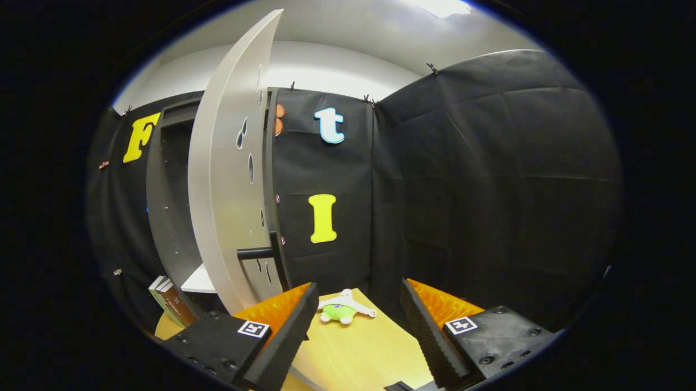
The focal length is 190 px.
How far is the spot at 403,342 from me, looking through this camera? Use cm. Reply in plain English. The range from the camera to the spot at 403,342 is 45.5 centimeters.
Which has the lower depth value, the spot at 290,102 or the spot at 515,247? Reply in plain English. Between the spot at 290,102 and the spot at 515,247, the one closer to the camera is the spot at 515,247.
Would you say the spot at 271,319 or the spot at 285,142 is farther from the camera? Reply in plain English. Of the spot at 271,319 and the spot at 285,142, the camera is farther from the spot at 285,142.
